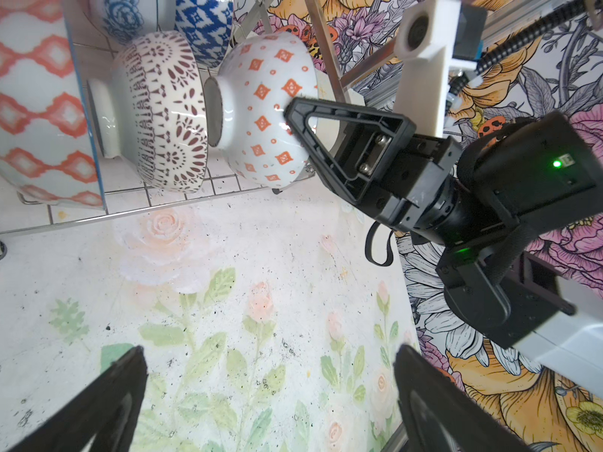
Point to an orange-diamond bowl. It may not be in the frame, in which case answer "unknown".

(263, 117)

Tell me the distance from the viewpoint to the point at (535, 180). Answer in a sentence.

The point at (535, 180) sits about 19.7cm away.

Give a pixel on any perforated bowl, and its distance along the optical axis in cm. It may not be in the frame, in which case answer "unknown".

unknown

From this vantage point, how far off is the point at (80, 114)? Tell me briefly.

Depth: 10.5cm.

